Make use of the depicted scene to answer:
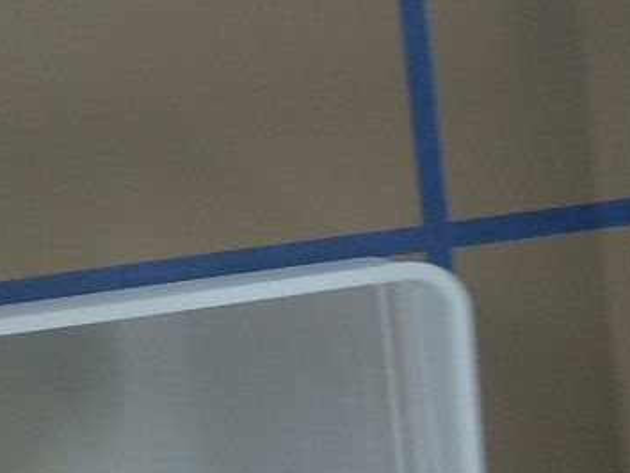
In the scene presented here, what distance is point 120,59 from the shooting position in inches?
13.12

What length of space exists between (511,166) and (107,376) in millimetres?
186

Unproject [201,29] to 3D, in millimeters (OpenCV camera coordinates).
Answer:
(-46, -85, 332)

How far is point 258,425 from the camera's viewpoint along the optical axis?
34.5cm

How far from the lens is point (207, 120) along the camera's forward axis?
13.19 inches

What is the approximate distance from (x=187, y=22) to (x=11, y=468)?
0.20m

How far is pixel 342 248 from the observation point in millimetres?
339

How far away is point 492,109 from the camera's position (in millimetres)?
334

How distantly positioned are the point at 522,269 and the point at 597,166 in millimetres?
52

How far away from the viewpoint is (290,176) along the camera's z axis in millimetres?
337

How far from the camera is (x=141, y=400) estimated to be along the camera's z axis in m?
0.34

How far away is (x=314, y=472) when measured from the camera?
1.137 ft

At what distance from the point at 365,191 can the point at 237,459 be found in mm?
122

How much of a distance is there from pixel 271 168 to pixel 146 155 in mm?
51

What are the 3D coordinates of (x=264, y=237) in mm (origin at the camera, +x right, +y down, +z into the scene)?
(-21, 0, 339)

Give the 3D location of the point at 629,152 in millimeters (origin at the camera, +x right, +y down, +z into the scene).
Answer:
(127, -34, 335)

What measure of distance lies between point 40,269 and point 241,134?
9.9cm

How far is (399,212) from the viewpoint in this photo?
33.8 centimetres
